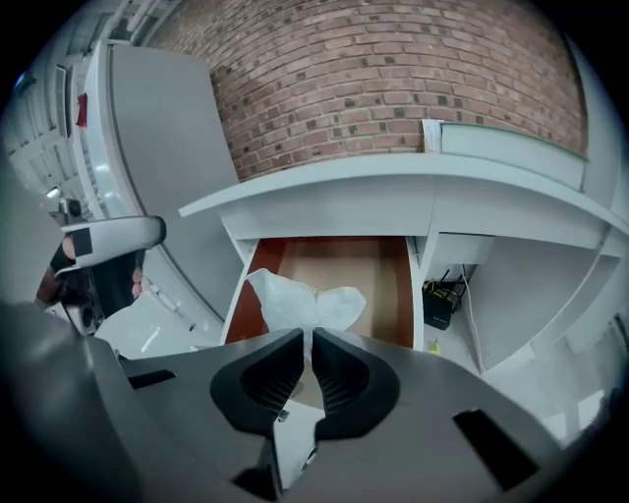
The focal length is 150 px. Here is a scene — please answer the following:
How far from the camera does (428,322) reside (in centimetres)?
56.9

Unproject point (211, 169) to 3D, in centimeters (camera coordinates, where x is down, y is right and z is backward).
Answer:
(-37.1, -43.4, -52.0)

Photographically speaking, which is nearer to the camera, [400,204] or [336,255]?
[400,204]

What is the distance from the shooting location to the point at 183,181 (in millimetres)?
411

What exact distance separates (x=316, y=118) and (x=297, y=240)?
1.747 feet

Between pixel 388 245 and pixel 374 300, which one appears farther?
pixel 388 245

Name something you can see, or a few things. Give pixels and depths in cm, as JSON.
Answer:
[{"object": "box", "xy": [441, 296], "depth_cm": 61.2}, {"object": "drawer", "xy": [344, 257], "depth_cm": 32.9}]

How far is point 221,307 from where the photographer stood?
0.595 m

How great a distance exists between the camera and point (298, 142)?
56.3 centimetres

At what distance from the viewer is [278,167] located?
65.3cm

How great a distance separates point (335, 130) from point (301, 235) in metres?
0.572

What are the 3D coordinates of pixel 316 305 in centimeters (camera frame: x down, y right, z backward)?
(4.2, 0.4, -12.1)

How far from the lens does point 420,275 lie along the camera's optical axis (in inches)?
7.02

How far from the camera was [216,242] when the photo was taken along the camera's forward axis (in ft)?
1.898

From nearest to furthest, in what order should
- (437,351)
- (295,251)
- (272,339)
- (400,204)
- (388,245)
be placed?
1. (272,339)
2. (400,204)
3. (388,245)
4. (295,251)
5. (437,351)

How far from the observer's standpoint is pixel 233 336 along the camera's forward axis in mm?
216

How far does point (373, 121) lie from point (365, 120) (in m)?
0.034

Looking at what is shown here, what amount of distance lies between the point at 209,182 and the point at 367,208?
66.7 centimetres
